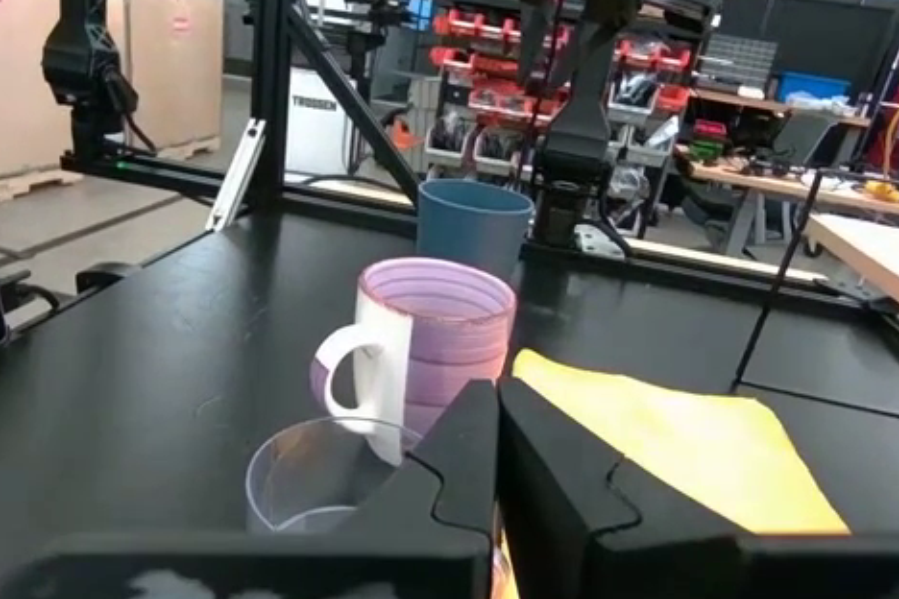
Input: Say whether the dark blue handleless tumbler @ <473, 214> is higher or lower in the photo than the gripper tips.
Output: higher
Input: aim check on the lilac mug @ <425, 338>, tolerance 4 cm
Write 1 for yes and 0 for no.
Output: 0
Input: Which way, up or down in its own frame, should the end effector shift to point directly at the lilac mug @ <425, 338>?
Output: down
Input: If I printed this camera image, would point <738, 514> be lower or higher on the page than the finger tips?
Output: lower
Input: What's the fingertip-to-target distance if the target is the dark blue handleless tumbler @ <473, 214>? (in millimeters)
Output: 331
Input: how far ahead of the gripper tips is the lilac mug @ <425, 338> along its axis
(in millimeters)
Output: 183
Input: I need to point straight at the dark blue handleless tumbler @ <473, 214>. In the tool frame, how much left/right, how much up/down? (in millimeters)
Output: right: 18 and down: 41
